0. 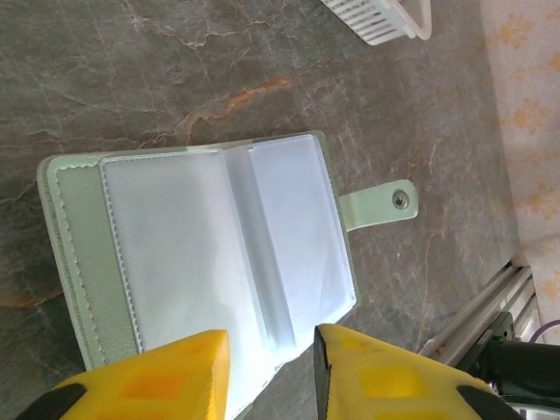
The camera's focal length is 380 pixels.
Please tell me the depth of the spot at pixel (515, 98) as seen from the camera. ~63.6 centimeters.
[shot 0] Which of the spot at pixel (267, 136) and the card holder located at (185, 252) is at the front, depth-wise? The card holder located at (185, 252).
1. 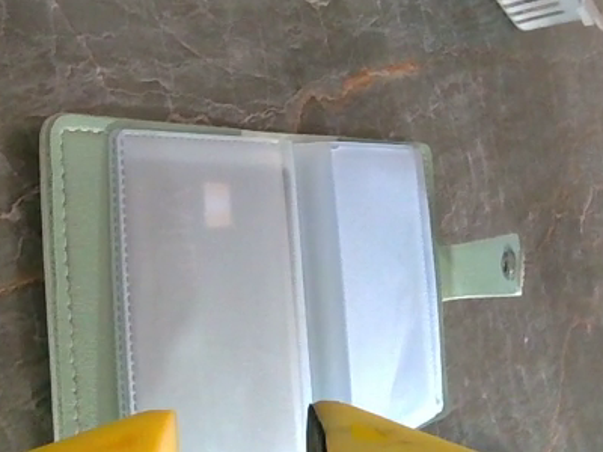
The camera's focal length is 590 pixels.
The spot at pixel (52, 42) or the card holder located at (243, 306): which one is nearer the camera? The spot at pixel (52, 42).
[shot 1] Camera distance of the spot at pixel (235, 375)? ~14.6 centimeters.
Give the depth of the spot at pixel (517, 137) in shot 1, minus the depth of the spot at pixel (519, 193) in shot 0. -32.7 centimeters.
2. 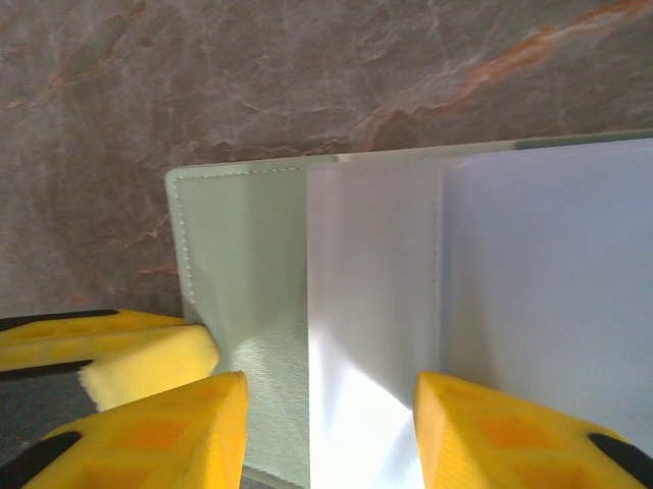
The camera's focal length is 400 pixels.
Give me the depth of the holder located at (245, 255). ~12.5 centimeters.
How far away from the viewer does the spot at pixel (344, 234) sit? ~10.7 centimeters.
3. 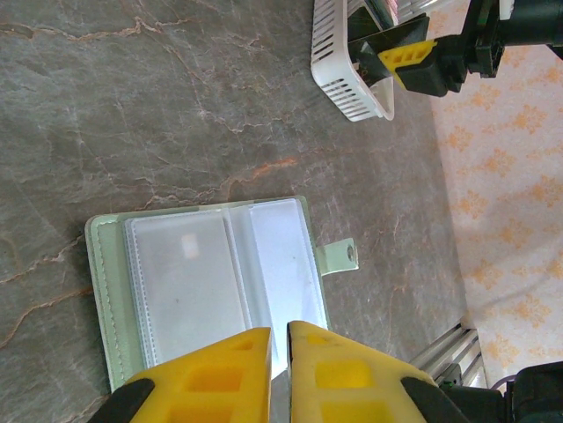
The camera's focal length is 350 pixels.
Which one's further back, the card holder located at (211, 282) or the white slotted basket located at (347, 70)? The white slotted basket.
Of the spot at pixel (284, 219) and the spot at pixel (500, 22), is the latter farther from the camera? Yes.
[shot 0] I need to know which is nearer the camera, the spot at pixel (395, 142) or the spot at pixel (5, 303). The spot at pixel (5, 303).
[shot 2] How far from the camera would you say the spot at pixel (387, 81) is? ~10.4 centimeters.
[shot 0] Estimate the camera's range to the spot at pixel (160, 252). ~12.4 centimeters.
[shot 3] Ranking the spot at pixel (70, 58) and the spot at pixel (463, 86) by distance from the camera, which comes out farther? The spot at pixel (463, 86).
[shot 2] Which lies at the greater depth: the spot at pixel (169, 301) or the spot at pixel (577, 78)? The spot at pixel (169, 301).
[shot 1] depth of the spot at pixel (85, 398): ~11.8 centimeters.
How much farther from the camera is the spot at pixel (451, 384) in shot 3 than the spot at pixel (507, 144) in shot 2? 32.5 centimeters.
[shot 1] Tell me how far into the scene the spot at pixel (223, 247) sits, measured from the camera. ~14.5 centimeters.
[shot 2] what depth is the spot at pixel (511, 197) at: ~8.8 centimeters.
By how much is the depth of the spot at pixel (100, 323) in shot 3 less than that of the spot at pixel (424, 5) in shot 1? 12.4 centimeters.
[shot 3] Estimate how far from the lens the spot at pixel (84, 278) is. ~13.2 centimeters.
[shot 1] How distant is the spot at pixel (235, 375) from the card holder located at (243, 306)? ~1.7 centimeters.
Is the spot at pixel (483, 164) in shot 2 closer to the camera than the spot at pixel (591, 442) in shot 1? Yes.
